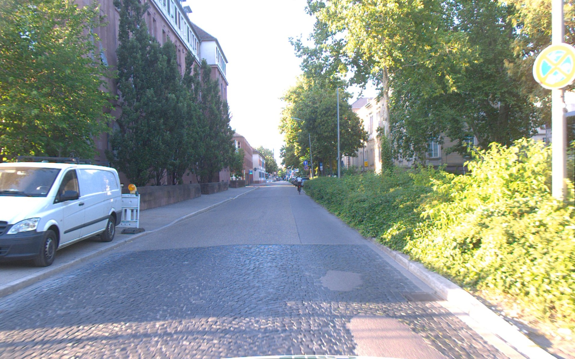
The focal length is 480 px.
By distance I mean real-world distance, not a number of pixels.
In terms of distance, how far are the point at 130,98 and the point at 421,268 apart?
21300 millimetres

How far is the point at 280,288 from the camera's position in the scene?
721cm

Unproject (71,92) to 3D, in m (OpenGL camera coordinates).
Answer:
(-5.95, 2.16, -13.01)

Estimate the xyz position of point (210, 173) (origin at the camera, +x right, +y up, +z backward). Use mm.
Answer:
(-8233, 323, -48802)

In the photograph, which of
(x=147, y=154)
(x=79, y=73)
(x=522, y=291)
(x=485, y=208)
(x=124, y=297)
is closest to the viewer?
(x=522, y=291)

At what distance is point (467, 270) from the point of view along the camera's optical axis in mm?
6873

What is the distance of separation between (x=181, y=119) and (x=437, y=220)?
67.0 ft

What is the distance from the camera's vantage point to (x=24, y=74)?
12.1m

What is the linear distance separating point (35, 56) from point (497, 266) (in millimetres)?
10905

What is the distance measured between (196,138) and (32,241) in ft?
98.0

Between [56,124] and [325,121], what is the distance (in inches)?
1348

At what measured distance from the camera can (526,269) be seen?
5.84m

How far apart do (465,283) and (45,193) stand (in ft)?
28.2

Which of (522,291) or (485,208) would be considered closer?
(522,291)

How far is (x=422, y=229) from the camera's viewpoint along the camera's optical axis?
389 inches

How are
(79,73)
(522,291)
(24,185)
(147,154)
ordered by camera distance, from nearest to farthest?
(522,291) → (24,185) → (79,73) → (147,154)

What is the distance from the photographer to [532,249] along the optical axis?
598 cm

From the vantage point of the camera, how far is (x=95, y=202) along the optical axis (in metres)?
11.1

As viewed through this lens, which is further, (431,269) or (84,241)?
(84,241)

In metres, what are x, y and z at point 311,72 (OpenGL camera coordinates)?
(0.88, 4.67, -22.79)

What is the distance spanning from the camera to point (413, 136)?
44.0 m

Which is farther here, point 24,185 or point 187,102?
point 187,102

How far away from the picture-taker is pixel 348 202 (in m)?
16.8
